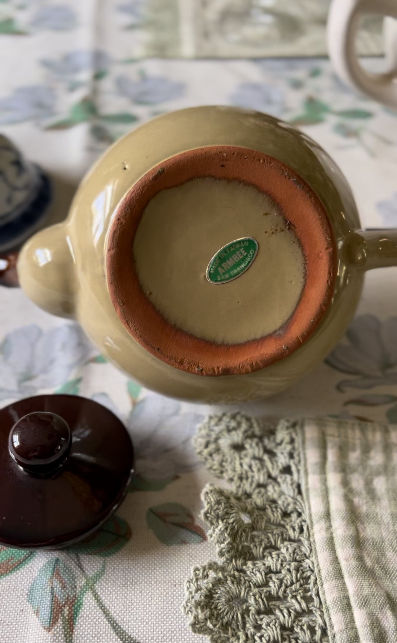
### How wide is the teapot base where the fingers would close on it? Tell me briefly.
Width-wise, the teapot base comes in at 3.3 inches.

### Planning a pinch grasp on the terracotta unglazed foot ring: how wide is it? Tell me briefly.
The span of the terracotta unglazed foot ring from edge to edge is 3.3 inches.

